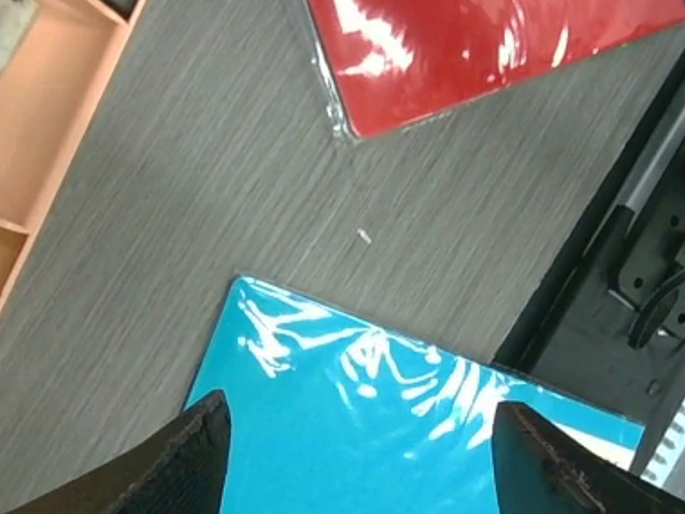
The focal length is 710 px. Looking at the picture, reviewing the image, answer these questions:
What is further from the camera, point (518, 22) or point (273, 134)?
point (518, 22)

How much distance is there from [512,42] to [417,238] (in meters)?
0.103

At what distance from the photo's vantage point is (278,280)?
0.324 meters

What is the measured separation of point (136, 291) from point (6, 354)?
56 millimetres

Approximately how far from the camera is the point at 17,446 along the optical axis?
0.295m

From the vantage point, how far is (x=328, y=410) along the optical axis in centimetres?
33.0

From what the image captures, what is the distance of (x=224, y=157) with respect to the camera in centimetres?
31.1

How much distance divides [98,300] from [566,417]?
0.774 feet

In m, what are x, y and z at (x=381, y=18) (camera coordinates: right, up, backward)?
(0.018, 0.104, -0.321)

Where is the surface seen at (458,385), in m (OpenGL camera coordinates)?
(0.058, -0.064, -0.345)

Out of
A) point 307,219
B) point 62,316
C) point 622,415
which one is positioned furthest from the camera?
point 622,415

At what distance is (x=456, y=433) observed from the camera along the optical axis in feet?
1.137

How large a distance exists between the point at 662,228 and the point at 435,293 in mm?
137

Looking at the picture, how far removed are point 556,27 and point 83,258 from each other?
0.798ft

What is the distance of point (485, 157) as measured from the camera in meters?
0.351

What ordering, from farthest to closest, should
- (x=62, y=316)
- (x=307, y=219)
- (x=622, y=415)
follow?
(x=622, y=415)
(x=307, y=219)
(x=62, y=316)

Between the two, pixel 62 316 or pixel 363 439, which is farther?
pixel 363 439

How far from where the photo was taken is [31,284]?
291mm

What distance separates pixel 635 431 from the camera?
369mm

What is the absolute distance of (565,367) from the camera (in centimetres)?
37.8

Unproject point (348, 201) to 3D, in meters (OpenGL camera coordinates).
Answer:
(0.003, 0.025, -0.331)

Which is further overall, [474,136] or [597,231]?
[597,231]

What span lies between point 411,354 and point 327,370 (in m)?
0.042
